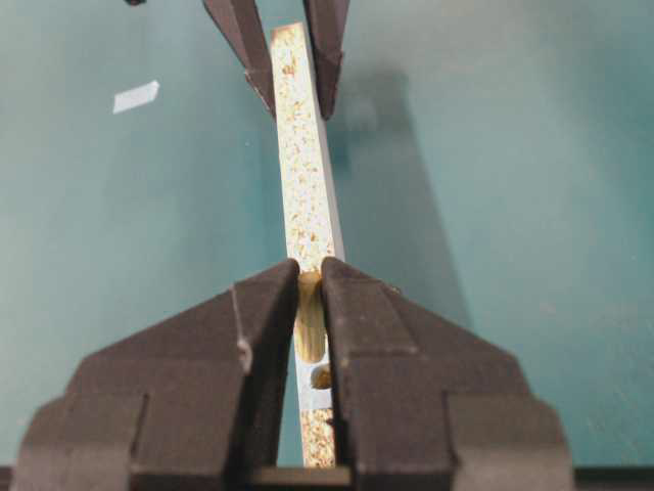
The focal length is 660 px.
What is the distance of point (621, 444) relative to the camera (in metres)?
0.209

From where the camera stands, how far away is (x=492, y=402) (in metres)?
0.079

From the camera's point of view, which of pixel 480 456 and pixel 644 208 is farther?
pixel 644 208

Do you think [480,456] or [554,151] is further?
[554,151]

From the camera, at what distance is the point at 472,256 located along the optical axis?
0.269m

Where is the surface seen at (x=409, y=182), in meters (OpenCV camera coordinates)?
(0.040, -0.033, 0.305)

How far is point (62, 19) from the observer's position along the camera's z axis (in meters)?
0.495

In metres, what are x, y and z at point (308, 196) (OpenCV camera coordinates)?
(-0.005, -0.021, 0.243)

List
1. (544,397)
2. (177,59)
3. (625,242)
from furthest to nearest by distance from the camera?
(177,59) > (625,242) > (544,397)

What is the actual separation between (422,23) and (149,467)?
0.359 meters

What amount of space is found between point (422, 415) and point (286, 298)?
61mm

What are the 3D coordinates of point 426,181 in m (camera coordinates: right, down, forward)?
(0.048, -0.033, 0.303)

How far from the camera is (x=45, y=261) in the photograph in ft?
1.055

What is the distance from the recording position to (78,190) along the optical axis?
0.353 meters

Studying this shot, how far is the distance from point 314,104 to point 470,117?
0.291 ft

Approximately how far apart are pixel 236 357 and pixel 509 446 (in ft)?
0.127

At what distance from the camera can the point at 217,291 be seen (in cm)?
28.5

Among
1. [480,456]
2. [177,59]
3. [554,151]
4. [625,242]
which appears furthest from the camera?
[177,59]

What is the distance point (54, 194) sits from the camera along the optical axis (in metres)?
0.355

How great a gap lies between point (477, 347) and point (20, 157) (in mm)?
360

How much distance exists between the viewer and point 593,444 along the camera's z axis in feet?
0.690

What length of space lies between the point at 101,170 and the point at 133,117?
4.5 cm
